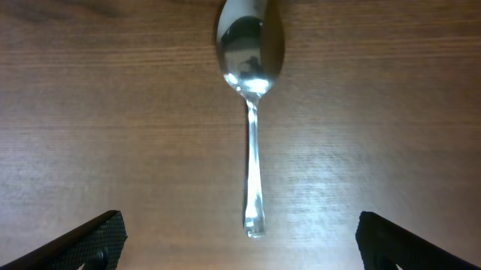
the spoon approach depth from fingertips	3.5 inches
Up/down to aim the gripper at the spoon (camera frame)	up
